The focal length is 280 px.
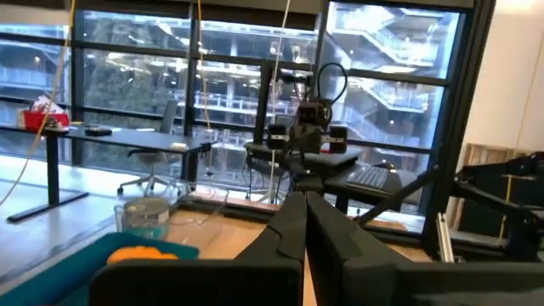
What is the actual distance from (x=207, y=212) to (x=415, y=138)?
7.591 ft

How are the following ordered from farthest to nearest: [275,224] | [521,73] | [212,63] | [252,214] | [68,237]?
1. [212,63]
2. [68,237]
3. [521,73]
4. [252,214]
5. [275,224]

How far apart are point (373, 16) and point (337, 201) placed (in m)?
2.122

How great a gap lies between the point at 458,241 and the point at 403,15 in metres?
2.243

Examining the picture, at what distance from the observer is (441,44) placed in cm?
231.1

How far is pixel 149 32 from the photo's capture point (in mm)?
3013

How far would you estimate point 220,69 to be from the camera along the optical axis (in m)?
2.892

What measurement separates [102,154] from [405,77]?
11.758ft

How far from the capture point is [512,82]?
63.51 inches

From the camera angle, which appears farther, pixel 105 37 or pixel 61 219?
pixel 105 37

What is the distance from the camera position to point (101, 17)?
3.073 meters

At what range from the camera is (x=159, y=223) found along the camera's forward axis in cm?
55.0

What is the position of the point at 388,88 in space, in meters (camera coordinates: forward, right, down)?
(2.475, 1.033, -0.602)

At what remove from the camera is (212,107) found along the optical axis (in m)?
2.984

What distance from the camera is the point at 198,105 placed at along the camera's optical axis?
301.7cm

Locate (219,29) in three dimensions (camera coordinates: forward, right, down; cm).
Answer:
(280.8, -56.3, -129.5)

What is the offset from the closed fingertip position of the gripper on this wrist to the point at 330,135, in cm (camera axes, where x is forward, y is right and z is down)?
(51.9, 11.7, -6.4)

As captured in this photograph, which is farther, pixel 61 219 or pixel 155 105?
pixel 155 105

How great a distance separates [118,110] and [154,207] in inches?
126.67

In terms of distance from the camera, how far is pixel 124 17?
302.5cm

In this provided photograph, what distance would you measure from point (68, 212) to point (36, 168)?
5.012ft

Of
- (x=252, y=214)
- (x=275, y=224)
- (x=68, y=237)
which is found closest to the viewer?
(x=275, y=224)

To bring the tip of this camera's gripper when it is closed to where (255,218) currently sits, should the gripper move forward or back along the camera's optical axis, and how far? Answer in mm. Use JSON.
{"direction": "forward", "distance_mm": 647}

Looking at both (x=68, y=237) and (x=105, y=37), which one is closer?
(x=68, y=237)

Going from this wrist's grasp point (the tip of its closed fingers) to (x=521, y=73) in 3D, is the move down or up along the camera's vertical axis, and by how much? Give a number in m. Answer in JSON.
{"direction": "up", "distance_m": 0.502}

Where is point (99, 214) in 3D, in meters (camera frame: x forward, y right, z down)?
(2.555, -1.638, 0.555)

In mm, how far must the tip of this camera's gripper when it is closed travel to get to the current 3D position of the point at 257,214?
672
